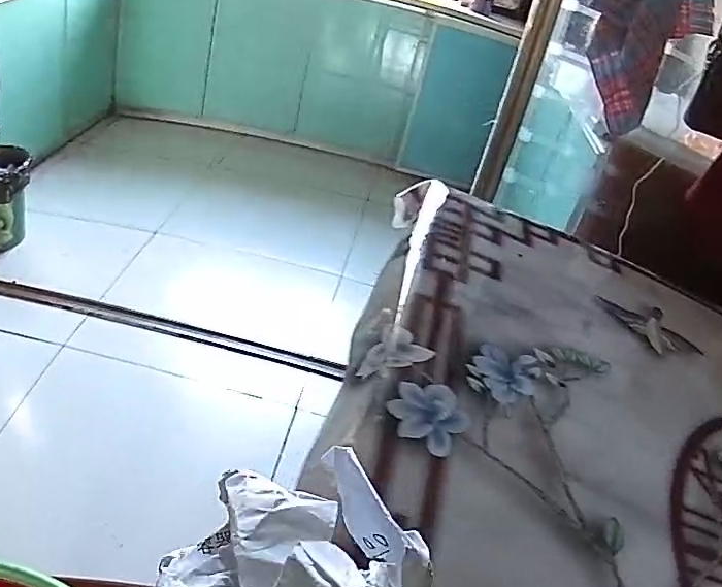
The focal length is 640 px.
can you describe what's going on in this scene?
it's an indoor room with a shiny pale tiled floor and glossy green panels along the back. a patterned cover is spread over a big surface on the right, and there's crumpled white paper or plastic with some dark markings at the bottom. a dark strip runs across the floor, and some plaid fabric hangs at the upper right.
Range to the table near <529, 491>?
0.38 metres.
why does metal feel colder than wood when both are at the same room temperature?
metal conducts heat away from your skin faster than wood does.
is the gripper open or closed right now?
i can't tell, since no gripper fingers are clearly visible in the photo.
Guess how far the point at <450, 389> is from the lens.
0.44 metres.
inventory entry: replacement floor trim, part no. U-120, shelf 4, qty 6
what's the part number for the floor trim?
it's U-120
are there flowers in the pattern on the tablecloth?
yes, there are
